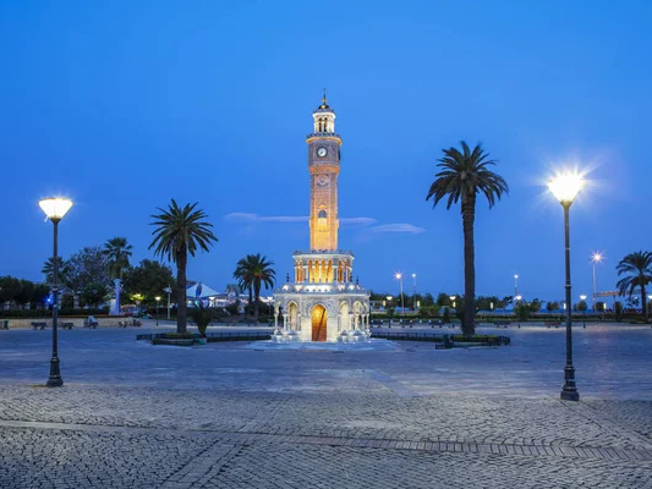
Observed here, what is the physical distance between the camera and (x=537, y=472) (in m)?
9.19

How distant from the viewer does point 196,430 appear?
39.7 feet

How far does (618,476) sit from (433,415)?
5062 mm

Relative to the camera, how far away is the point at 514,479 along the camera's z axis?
8823 millimetres

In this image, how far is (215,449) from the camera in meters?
10.6

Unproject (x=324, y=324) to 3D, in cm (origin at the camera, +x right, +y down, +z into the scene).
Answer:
(-8, 589, 4657)

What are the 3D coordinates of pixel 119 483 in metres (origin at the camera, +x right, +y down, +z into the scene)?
(-2.81, 3.25, 8.68)

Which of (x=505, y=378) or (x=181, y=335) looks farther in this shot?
(x=181, y=335)

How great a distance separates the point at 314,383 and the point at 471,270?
933 inches

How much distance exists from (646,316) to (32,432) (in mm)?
80975

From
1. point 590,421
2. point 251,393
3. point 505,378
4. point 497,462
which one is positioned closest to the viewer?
point 497,462

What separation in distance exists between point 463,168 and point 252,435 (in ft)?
109

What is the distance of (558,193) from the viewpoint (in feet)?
54.5

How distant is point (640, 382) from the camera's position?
63.8 ft

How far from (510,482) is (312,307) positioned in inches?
1486

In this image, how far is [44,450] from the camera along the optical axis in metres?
10.5

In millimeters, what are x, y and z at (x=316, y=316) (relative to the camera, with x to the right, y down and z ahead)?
(-714, 5266, 46649)

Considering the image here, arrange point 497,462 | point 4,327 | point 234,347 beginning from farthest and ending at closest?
point 4,327 > point 234,347 > point 497,462

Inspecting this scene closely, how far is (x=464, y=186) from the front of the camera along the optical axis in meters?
41.6

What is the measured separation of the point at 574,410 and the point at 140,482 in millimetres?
9760

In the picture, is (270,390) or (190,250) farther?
(190,250)

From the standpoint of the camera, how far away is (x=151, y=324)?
77.1 metres

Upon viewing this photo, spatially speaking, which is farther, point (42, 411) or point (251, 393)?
point (251, 393)
